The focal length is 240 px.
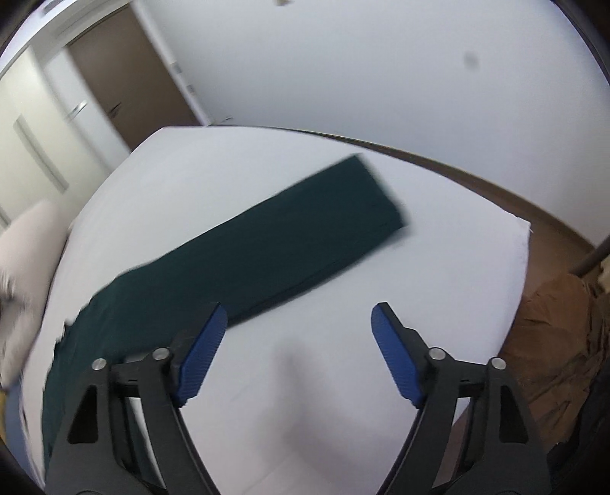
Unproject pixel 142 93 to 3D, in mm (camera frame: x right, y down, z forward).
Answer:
(-1652, -1703, 1660)

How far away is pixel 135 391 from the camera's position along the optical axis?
6.0 centimetres

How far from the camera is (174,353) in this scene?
2.87 inches

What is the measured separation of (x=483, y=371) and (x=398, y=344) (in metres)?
0.04

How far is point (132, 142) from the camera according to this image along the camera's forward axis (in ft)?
6.26

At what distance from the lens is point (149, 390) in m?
0.05

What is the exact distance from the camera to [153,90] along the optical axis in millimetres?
1709

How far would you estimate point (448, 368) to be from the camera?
6.4cm

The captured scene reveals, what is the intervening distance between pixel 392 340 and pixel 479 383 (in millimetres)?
42

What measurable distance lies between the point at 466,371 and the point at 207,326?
10.5cm

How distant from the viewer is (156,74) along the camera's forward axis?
1.61m

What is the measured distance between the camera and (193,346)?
79 millimetres

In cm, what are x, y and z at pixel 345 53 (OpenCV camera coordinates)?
(19.6, -86.4, 73.6)

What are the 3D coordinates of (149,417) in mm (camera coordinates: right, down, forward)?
(-42, 45, 45)

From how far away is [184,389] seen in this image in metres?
0.07
